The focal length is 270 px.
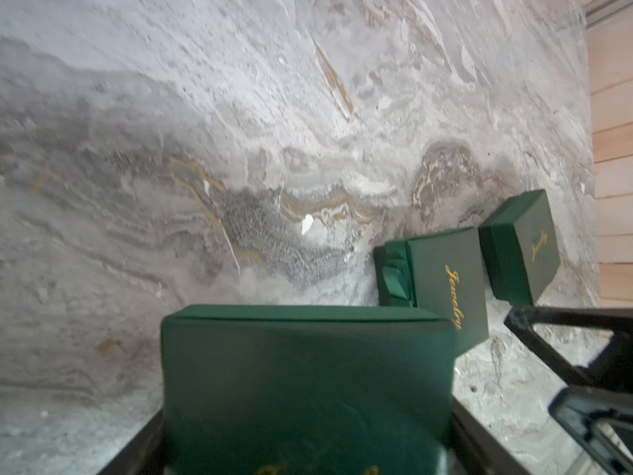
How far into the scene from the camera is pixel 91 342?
111 millimetres

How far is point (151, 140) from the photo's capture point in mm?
126

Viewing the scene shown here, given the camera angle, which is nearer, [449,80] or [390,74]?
[390,74]

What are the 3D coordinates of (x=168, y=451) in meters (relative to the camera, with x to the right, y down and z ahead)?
(-0.038, 0.052, 0.069)

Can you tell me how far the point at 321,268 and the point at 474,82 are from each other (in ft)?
0.843

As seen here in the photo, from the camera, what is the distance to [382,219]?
205 millimetres

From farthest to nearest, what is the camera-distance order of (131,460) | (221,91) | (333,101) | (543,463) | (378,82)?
(543,463)
(378,82)
(333,101)
(221,91)
(131,460)

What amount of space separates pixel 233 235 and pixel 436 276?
0.132 m

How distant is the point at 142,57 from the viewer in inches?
4.96

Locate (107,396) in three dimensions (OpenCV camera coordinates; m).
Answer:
(-0.089, 0.063, 0.113)

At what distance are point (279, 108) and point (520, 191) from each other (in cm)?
31.9

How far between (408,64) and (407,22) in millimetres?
34

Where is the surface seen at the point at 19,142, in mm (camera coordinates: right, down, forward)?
(-114, -34, 103)

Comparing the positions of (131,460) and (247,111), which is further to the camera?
(247,111)

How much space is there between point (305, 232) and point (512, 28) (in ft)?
1.247

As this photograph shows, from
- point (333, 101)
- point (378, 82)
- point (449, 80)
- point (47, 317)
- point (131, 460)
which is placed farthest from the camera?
point (449, 80)

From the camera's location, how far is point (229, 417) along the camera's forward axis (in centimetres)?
6.6

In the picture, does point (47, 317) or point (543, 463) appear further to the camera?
point (543, 463)

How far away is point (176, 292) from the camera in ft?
0.424

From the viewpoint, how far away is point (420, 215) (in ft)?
0.753

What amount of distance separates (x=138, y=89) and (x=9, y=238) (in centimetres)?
7.7

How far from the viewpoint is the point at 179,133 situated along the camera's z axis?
0.436 ft

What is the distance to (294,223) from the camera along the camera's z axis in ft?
0.542
